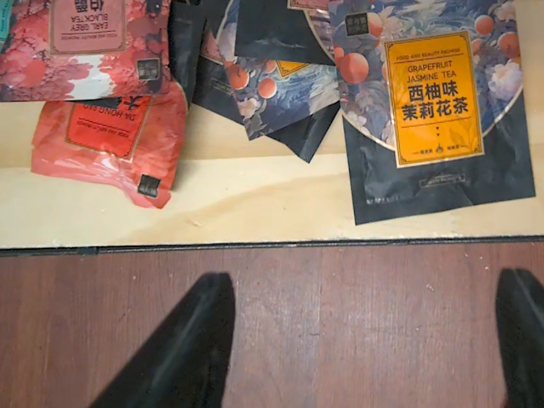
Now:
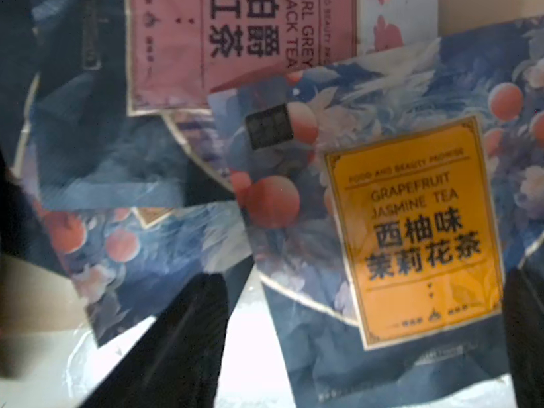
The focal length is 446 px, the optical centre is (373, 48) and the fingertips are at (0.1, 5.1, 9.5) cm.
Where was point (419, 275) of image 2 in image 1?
[432, 120]
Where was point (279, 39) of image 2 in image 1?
out of view
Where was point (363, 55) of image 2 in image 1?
out of view
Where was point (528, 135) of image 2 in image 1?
[496, 46]
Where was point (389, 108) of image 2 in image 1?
[421, 21]
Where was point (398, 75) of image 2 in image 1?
[426, 3]
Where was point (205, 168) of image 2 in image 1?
[321, 44]
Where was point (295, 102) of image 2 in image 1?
[371, 12]
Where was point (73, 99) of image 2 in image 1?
out of view
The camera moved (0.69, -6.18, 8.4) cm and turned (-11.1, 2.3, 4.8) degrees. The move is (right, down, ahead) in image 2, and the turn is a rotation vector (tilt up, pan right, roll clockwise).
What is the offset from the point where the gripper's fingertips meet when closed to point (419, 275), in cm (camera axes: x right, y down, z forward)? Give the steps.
In image 1: (432, 120)
Lens distortion: small
With the camera's turn undone = (432, 120) rotated by (11.1, -2.3, -4.8) degrees = (415, 29)
Disparity in y = 29 - 275 = -246 px
Pixels from centre = 29 - 48 = -19 px
Depth = (focal length * move down - pixels from centre * move ahead) / disparity = (446 * (-6.18) - (-19) * 8.4) / (-246) = (-2756.28 - (-159.6)) / (-246) = -2596.68 / (-246) = 10.6 cm
Right of the camera ~ 1.1 cm
Down from the camera ~ 5.0 cm
Offset = (right, down, depth) - fingertips = (1.1, 5.0, 10.6) - (0.1, 5.1, 9.5) = (1.0, -0.1, 1.1) cm
Between the fingers? maybe
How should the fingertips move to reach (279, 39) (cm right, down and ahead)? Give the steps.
In image 1: out of view, so can't triangulate
Depth by eye ~ 10.1 cm
Right of the camera = (x - centre x) * depth / focal length = (279 - 373) * 10.1 / 446 = -2.1 cm
Down from the camera = (y - centre y) * depth / focal length = (39 - 48) * 10.1 / 446 = -0.2 cm
Offset = (right, down, depth) - fingertips = (-2.1, -0.2, 10.1) - (0.1, 5.1, 9.5) = (-2.2, -5.3, 0.6) cm
Between the fingers? no
